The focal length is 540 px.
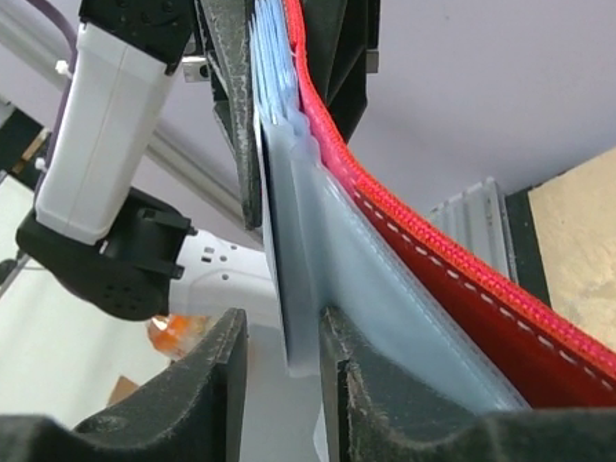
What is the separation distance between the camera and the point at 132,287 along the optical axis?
430 mm

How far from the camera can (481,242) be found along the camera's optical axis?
0.674 metres

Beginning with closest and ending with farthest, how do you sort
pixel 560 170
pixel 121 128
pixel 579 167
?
pixel 121 128
pixel 579 167
pixel 560 170

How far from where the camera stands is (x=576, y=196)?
61.1 cm

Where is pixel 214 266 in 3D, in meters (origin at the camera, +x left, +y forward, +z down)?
(0.078, 0.447, 0.030)

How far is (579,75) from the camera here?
602 mm

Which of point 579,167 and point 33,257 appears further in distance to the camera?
point 579,167

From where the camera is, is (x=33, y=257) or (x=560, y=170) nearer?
(x=33, y=257)

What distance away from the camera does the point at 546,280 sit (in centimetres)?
57.4

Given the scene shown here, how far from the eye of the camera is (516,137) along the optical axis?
0.671m

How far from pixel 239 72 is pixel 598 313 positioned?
1.526 ft

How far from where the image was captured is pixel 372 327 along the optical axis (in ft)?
0.397

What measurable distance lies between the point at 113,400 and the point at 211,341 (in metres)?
2.950

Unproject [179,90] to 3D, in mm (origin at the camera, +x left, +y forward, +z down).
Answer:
(163, 690, -178)

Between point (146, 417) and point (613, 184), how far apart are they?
2.041 feet

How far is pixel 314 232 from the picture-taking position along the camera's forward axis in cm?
12.8

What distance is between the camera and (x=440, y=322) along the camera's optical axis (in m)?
0.108

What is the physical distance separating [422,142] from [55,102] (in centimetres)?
63.6

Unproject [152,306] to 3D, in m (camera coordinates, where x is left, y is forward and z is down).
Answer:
(0.130, 0.443, 0.063)

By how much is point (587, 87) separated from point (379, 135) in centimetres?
23.8

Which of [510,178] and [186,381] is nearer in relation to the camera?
[186,381]

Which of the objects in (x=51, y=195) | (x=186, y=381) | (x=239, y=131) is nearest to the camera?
(x=186, y=381)

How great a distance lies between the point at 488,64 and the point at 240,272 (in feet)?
1.218
